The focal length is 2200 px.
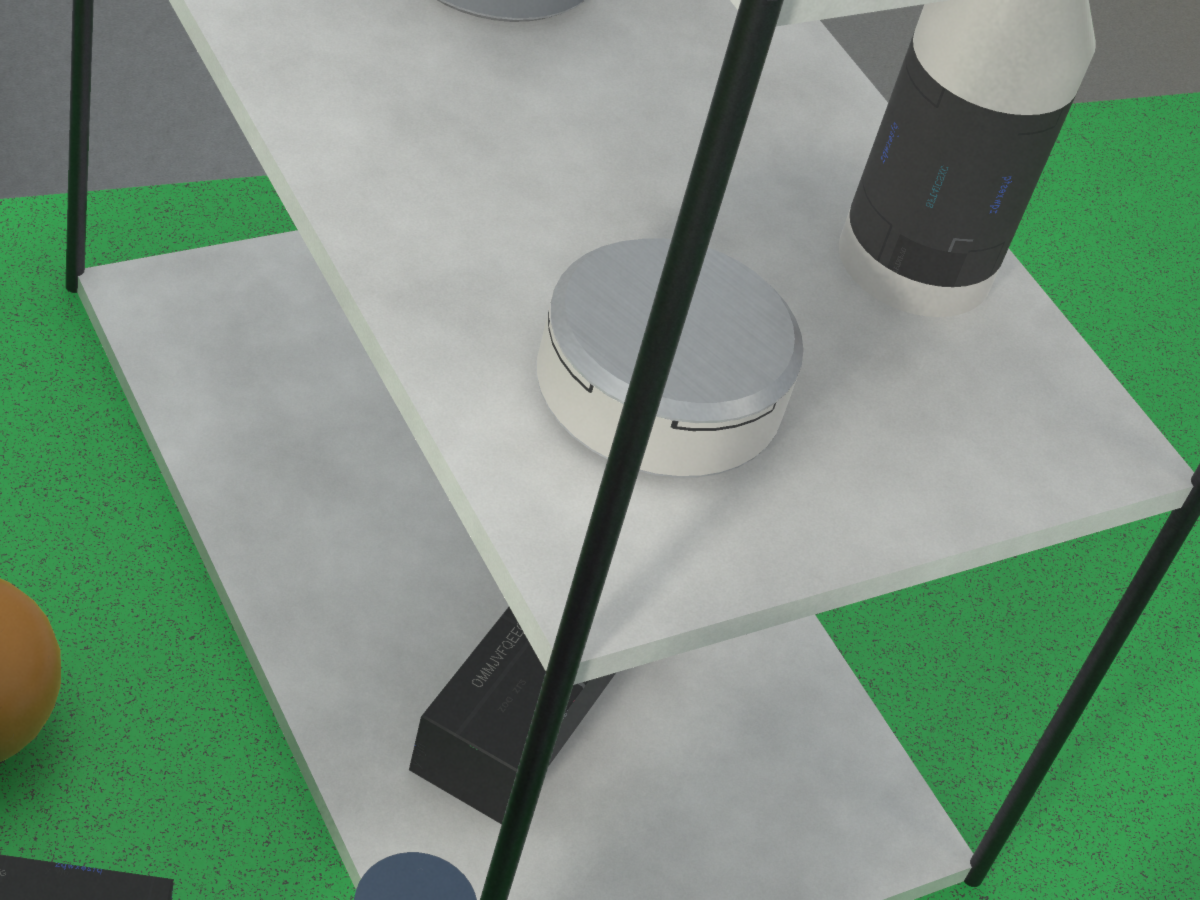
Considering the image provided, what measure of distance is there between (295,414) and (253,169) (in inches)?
55.11

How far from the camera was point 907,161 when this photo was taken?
29.86 inches

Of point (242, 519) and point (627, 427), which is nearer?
point (627, 427)

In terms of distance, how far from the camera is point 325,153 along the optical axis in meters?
0.794

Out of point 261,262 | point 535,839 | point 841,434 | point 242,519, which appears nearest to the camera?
point 841,434

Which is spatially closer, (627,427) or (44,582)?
(627,427)

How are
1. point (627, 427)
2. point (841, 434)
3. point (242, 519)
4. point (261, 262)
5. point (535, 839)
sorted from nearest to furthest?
point (627, 427) → point (841, 434) → point (535, 839) → point (242, 519) → point (261, 262)

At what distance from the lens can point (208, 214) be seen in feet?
3.741

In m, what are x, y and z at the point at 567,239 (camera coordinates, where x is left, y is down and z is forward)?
(0.012, -0.075, 0.787)

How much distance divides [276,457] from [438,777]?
19.2cm

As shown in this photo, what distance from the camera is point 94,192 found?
3.723ft

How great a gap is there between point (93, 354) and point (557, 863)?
0.350 metres

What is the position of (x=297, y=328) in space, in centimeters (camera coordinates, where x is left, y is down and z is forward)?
(14.9, -6.0, 108.0)

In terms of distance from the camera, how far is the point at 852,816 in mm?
945

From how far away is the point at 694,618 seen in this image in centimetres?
67.8

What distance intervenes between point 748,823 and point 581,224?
0.935ft

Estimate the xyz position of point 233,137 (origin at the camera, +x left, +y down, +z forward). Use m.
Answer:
(0.404, -0.344, 2.420)

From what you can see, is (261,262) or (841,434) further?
(261,262)

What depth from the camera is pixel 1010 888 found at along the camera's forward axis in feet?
3.113

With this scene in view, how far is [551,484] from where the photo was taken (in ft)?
2.312

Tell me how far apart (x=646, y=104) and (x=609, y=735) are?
0.904ft

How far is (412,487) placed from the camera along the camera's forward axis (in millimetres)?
1024

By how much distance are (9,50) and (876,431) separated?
1.907 m
